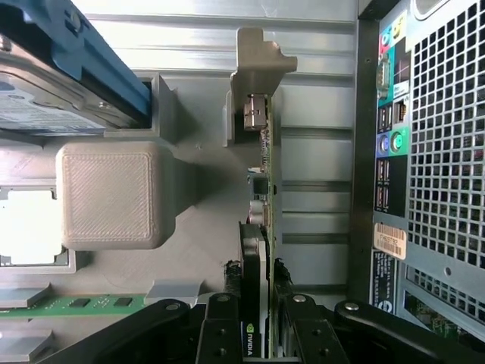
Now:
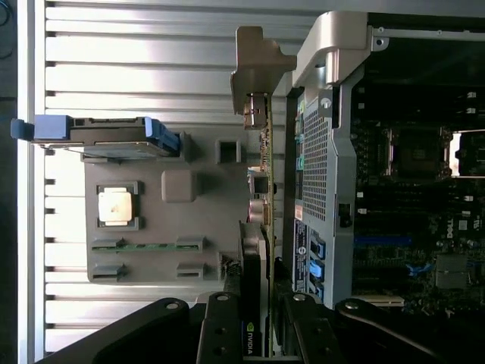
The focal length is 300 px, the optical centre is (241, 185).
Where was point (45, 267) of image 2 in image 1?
out of view
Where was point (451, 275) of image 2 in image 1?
out of view
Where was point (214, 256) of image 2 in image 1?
hidden
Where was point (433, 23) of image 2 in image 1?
out of view
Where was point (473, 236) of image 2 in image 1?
out of view
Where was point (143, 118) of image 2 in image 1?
out of view
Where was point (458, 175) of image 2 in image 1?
out of view
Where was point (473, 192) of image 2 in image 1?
out of view
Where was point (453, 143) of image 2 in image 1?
out of view
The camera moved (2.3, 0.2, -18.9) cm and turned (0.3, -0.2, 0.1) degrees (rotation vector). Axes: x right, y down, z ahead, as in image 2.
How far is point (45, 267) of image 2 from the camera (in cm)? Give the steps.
Match in image 1: out of view, so can't triangulate
Depth by eye ≈ 41.3 cm
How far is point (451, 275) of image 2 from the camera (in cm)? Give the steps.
Match in image 1: out of view, so can't triangulate
Depth by eye ≈ 40.0 cm
